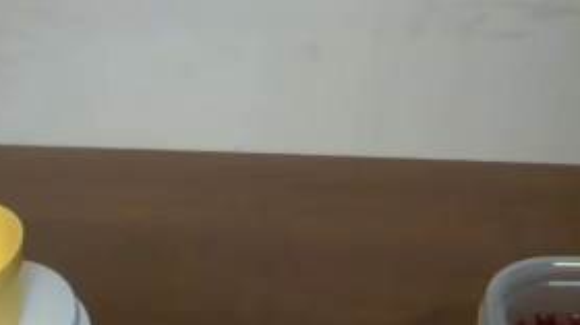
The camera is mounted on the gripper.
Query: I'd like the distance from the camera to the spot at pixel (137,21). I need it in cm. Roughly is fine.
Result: Looks like 61 cm.
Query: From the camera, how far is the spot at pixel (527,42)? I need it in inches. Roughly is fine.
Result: That's 23 in.
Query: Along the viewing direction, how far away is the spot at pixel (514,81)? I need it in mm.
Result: It's 587 mm away.
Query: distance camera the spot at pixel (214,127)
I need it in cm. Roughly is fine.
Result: I'd estimate 64 cm.
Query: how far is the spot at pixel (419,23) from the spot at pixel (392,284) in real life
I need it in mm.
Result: They're about 245 mm apart.
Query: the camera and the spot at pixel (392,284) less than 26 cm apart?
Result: No.
